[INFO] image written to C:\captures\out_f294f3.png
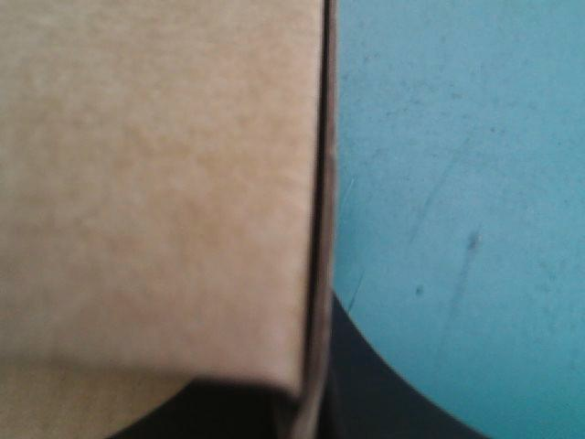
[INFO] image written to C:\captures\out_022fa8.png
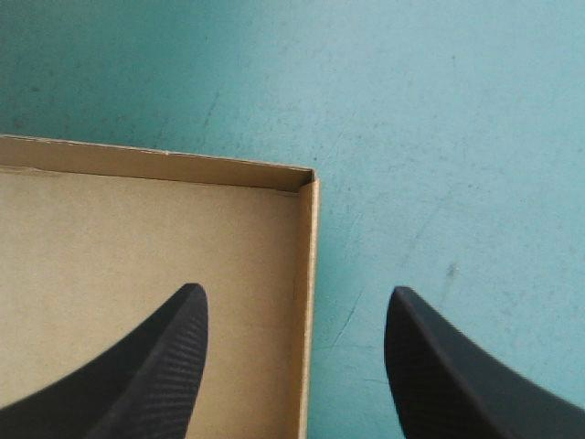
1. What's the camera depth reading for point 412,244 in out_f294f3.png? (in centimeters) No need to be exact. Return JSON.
{"answer_cm": 24}
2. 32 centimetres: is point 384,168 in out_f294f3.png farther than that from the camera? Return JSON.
{"answer": false}
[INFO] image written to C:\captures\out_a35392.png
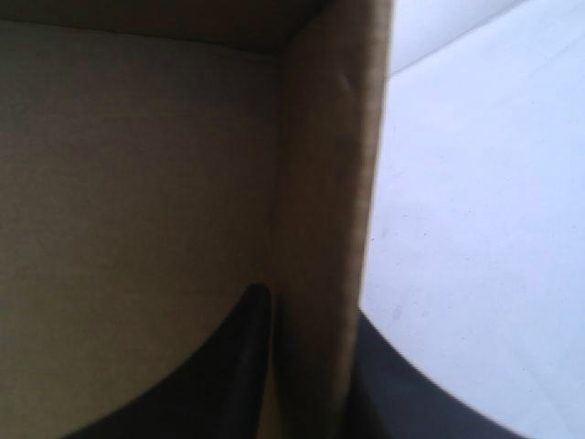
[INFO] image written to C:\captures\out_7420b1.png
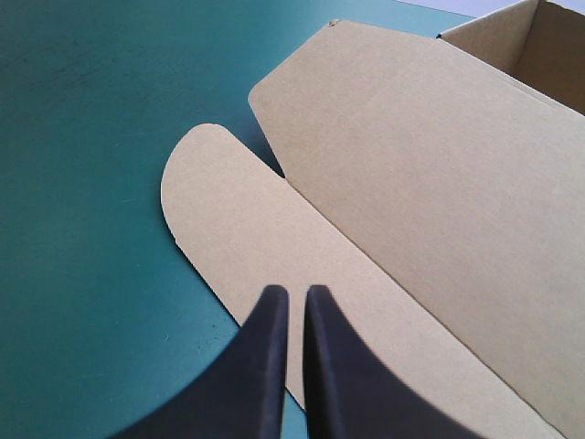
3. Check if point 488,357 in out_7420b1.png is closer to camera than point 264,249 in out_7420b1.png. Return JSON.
{"answer": true}
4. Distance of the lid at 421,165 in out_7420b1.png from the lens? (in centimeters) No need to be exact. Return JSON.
{"answer_cm": 35}
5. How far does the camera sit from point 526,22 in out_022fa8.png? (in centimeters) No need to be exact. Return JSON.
{"answer_cm": 31}
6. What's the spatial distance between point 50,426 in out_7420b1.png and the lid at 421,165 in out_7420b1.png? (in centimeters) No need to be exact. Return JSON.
{"answer_cm": 29}
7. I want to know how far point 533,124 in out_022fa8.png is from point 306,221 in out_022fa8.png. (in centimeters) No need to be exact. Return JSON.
{"answer_cm": 17}
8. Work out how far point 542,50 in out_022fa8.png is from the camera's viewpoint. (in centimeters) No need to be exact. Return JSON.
{"answer_cm": 31}
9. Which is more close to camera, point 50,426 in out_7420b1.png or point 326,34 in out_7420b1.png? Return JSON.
{"answer": "point 50,426 in out_7420b1.png"}
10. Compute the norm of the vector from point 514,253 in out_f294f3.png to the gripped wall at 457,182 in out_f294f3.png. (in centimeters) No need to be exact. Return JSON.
{"answer_cm": 5}
